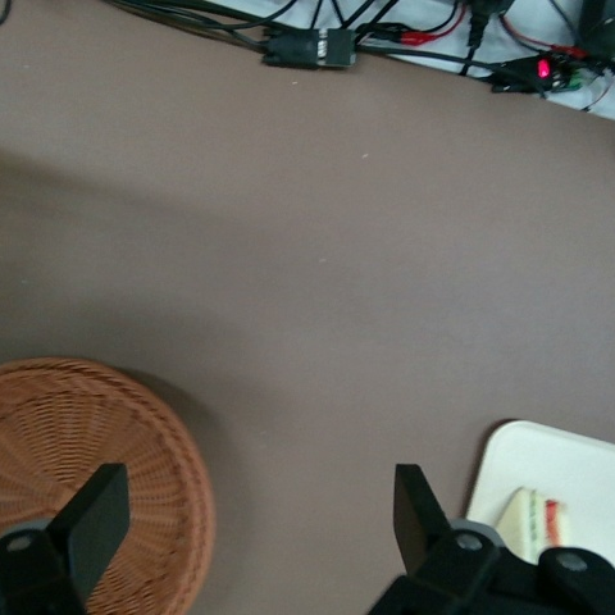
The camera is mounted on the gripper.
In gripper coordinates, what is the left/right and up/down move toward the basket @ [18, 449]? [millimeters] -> 266 to the left, then 133 down
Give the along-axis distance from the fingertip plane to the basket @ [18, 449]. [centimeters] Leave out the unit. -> 30.8
